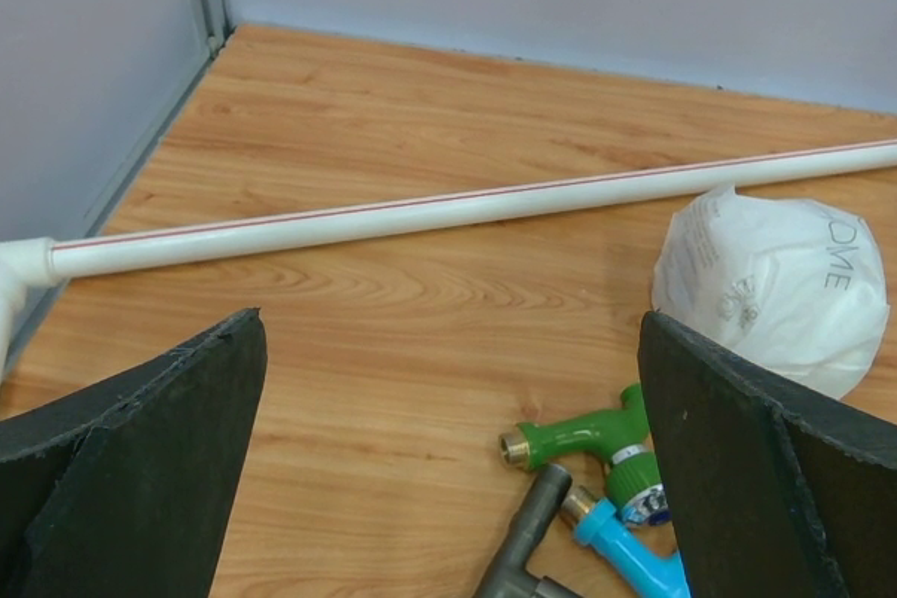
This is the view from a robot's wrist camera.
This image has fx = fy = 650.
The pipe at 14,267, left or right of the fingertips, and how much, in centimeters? left 28.1 cm
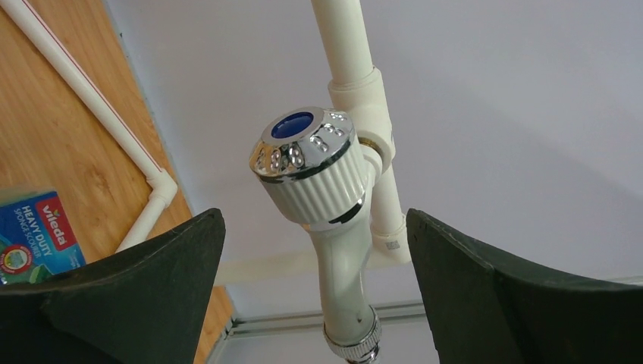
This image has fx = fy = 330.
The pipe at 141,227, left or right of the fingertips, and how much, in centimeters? left 25.0 cm
